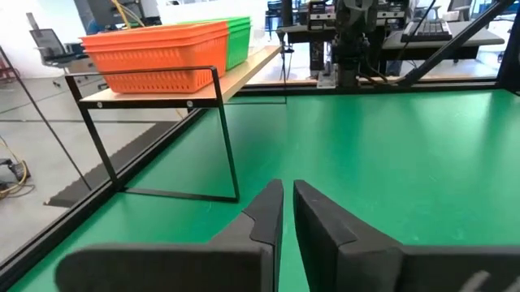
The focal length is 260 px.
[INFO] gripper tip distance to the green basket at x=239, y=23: 15 inches
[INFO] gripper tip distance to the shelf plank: 11 inches
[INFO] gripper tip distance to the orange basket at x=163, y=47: 10 inches
